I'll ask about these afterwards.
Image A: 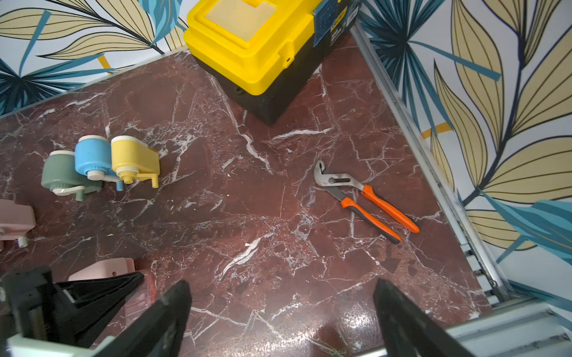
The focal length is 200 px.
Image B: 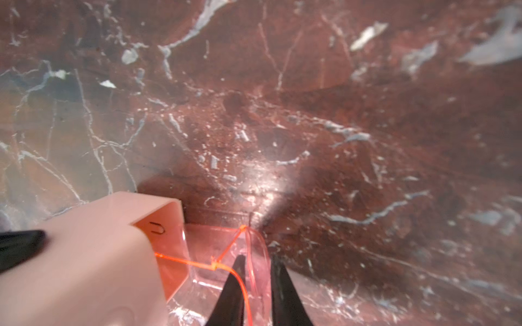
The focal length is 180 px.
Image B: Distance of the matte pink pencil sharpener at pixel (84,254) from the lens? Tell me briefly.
Roughly 7.2cm from the viewpoint.
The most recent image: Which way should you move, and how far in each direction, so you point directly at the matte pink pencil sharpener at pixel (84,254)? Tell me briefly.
6.8cm left and 2.5cm up, then it's aligned.
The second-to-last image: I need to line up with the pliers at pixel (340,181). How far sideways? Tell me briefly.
Just about 10.9cm right.
